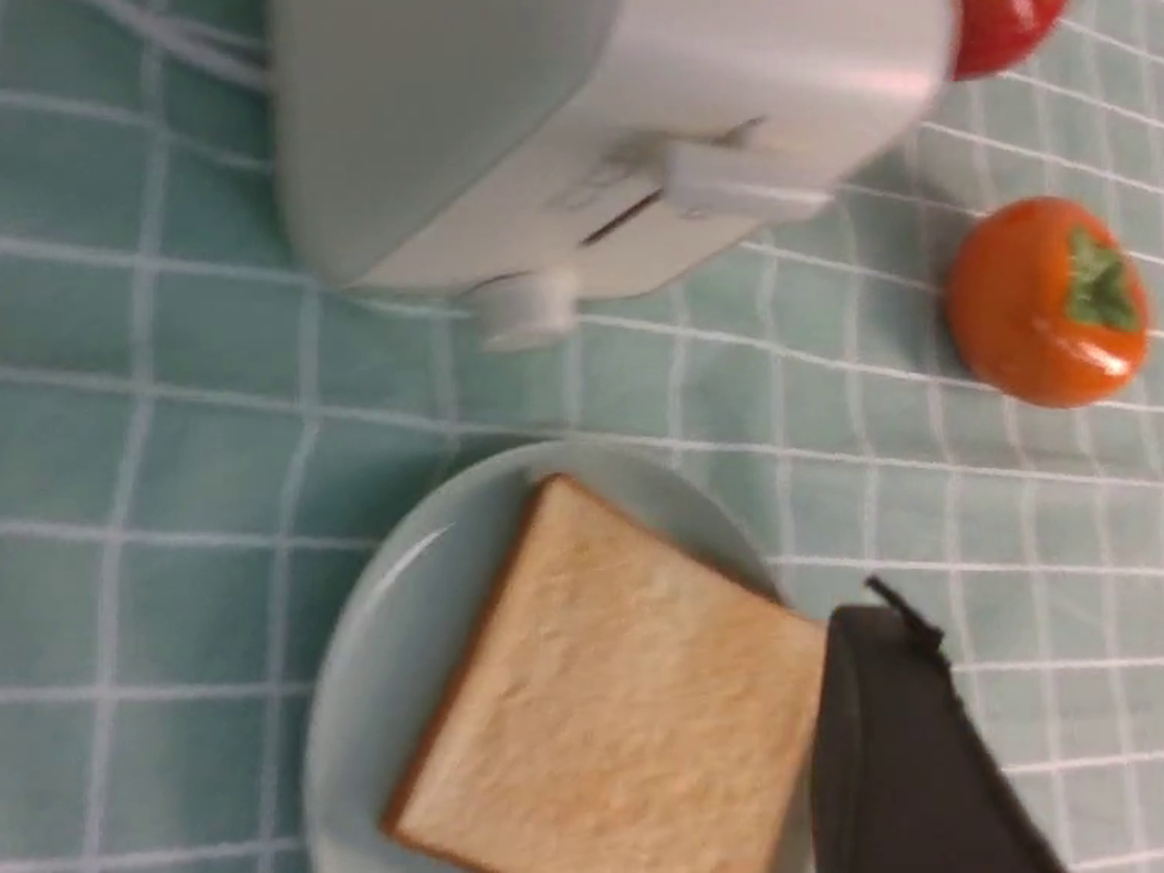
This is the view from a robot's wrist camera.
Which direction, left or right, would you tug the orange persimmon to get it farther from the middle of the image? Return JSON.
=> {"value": "right"}
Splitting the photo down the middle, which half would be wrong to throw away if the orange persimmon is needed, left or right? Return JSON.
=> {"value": "right"}
